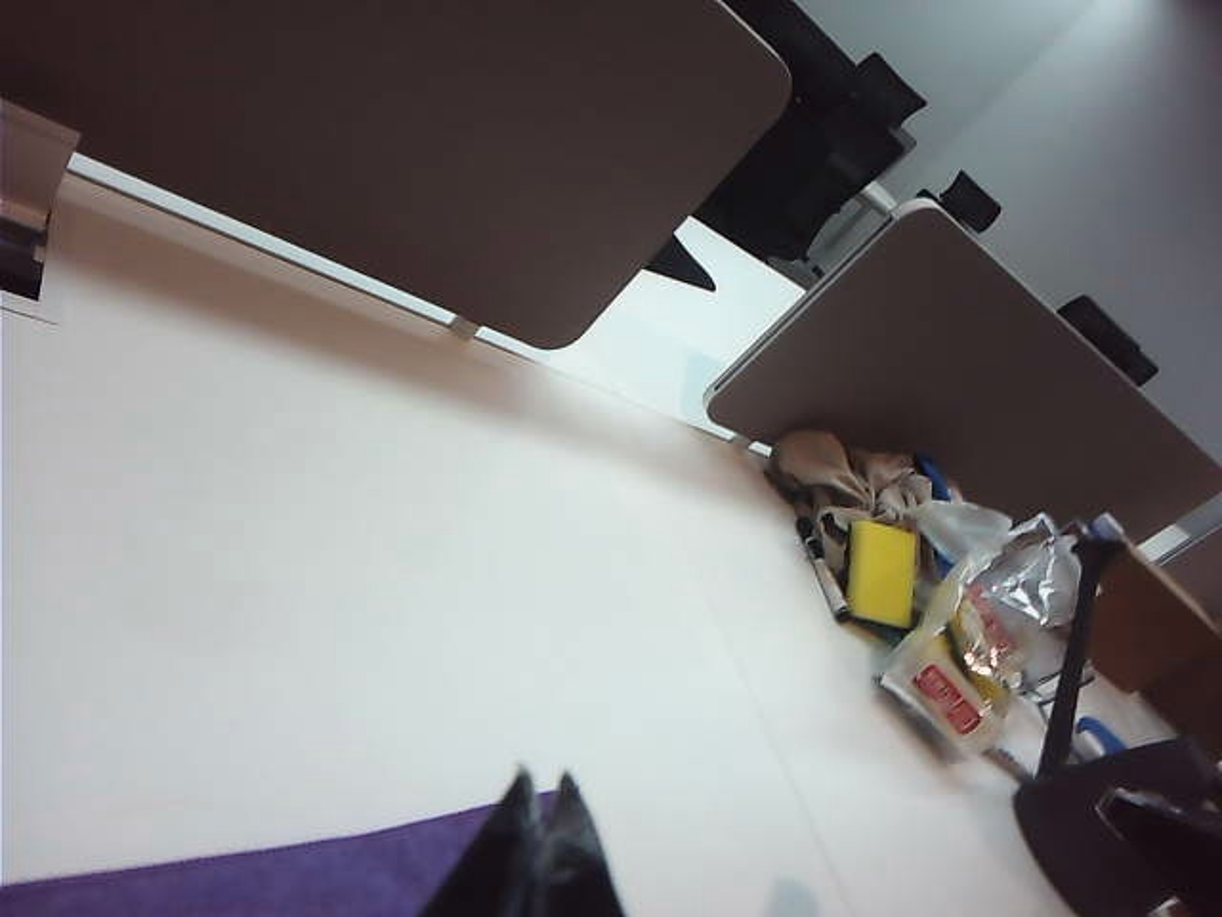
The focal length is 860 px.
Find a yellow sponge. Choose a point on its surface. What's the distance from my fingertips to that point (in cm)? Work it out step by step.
Where the fingertips would meet: at (542, 808), depth: about 9.5 cm
Yellow sponge: at (881, 549), depth: about 92.5 cm
Ahead = object depth - fingertip depth = 92.5 - 9.5 = 83.0 cm
Right of the fingertips: about 28.0 cm
Down from the fingertips: about 5.6 cm
Distance = sqrt(ahead^2 + right^2 + down^2) = sqrt(83.0^2 + 28.0^2 + 5.6^2) = 87.8 cm
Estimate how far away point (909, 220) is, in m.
0.830
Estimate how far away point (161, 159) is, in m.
0.568
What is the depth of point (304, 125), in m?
0.577
